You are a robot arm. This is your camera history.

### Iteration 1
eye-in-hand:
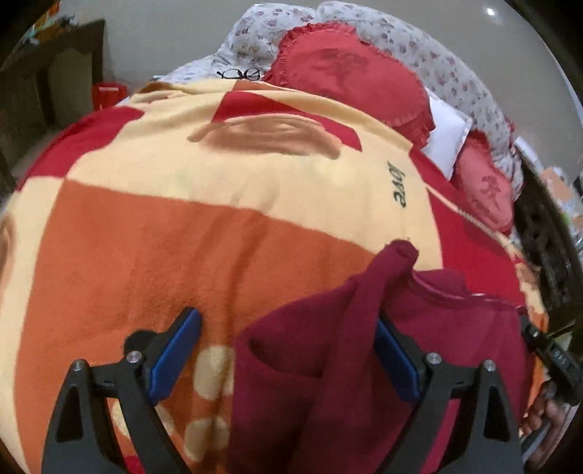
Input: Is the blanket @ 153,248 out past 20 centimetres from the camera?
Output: No
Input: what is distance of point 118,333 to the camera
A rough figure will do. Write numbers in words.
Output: Nine centimetres
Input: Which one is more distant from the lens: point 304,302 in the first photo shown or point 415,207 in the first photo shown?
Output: Point 415,207 in the first photo shown
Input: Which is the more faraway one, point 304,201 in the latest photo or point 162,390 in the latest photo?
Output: Point 304,201 in the latest photo

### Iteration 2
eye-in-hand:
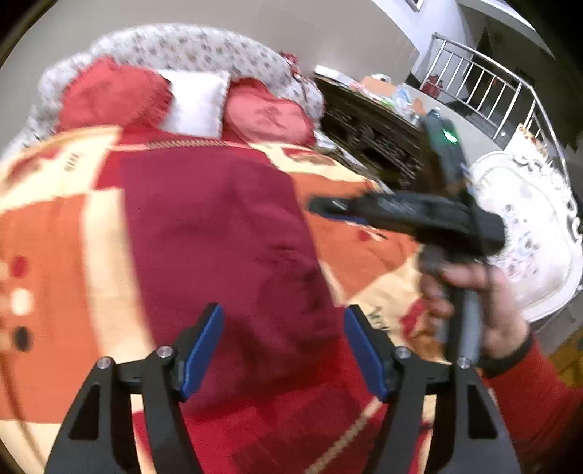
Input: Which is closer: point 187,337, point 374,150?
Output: Point 187,337
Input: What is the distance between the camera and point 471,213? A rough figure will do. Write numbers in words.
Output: Eleven centimetres
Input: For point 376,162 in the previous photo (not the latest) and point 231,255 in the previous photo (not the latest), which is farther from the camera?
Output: Point 376,162 in the previous photo (not the latest)
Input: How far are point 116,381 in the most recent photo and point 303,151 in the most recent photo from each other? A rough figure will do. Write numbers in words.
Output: Sixty-three centimetres
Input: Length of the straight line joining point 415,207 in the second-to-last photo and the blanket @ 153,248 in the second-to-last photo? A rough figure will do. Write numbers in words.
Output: Twenty-one centimetres
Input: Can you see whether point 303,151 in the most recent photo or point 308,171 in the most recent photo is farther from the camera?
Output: Point 303,151 in the most recent photo
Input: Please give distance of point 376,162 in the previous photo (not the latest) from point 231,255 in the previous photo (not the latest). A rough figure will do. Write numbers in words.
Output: Sixteen centimetres
